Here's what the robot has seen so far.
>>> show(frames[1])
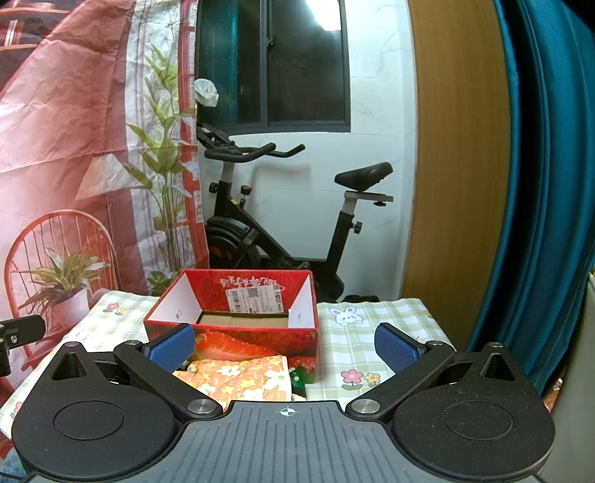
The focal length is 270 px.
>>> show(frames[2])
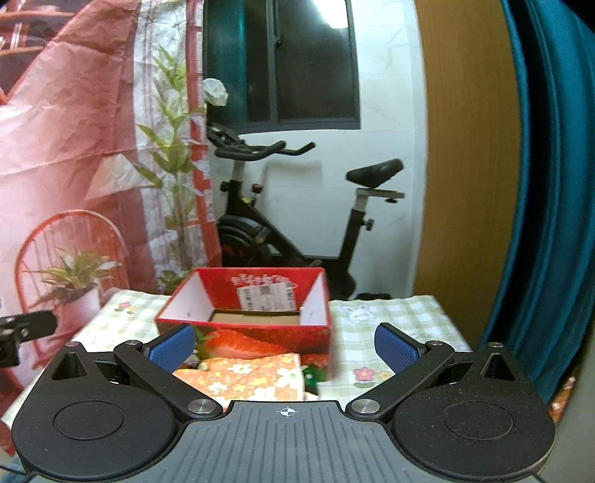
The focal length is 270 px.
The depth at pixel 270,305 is 66.3 cm.
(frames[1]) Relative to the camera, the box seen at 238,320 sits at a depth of 66.1 cm.
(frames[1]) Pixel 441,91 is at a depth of 57.6 cm.
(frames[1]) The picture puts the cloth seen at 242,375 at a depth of 38.2 cm.
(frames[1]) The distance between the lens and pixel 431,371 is 6.7 cm.
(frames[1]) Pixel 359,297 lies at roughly 152.3 cm from the camera.
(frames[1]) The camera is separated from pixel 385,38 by 99.9 cm.
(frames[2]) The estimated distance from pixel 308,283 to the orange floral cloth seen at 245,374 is 30.1 cm.
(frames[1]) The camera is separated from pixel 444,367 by 7.2 cm.
